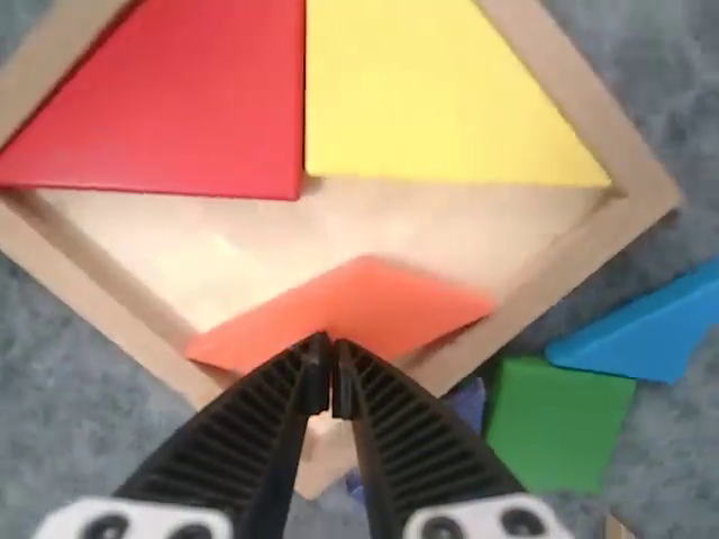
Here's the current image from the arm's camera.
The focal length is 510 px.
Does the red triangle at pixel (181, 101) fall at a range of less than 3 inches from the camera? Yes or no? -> no
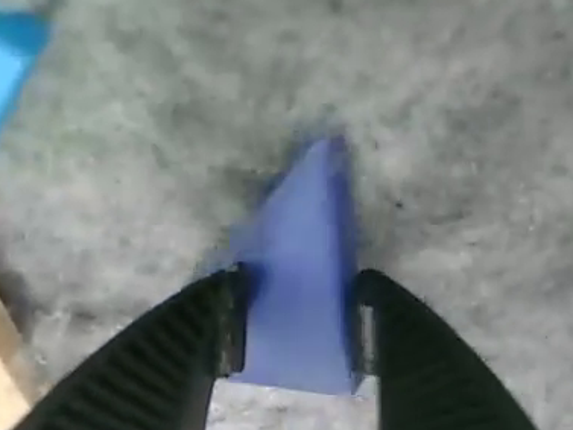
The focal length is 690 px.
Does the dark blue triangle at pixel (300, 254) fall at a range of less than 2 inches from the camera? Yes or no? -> no
